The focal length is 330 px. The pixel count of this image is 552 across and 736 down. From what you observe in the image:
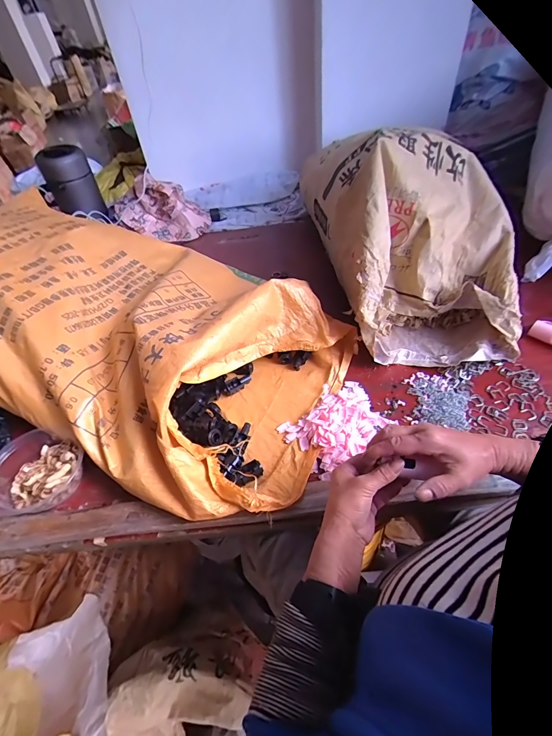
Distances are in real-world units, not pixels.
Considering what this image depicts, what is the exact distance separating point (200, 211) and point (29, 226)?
1.830 ft

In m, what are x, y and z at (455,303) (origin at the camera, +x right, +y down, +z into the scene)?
(0.340, -0.122, 0.634)

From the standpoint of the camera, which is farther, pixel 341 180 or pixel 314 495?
pixel 341 180

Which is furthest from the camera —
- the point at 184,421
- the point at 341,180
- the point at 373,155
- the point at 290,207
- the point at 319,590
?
the point at 290,207

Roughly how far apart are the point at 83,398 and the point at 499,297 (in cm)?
70.4

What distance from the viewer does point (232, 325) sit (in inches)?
20.54

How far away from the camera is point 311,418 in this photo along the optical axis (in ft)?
1.814

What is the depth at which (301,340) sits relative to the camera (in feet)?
2.036

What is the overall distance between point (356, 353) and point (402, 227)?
264 millimetres

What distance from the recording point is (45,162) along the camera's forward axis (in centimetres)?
95.9

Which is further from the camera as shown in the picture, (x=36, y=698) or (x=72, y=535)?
(x=36, y=698)

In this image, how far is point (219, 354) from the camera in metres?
0.515

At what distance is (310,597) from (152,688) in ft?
1.686

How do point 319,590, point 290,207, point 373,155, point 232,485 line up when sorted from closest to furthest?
point 319,590
point 232,485
point 373,155
point 290,207

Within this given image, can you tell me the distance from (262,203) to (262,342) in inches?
29.52

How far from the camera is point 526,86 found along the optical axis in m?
0.961

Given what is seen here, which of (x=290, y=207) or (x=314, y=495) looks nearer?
(x=314, y=495)

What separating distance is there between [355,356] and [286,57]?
112.8 centimetres

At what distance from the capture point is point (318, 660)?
0.897 feet

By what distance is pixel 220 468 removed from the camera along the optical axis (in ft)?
1.598

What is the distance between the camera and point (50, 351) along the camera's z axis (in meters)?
0.531

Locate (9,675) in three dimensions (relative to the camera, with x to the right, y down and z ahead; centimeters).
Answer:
(-43.6, 50.3, 54.8)

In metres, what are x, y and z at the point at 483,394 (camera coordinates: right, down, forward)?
(0.353, 0.046, 0.569)
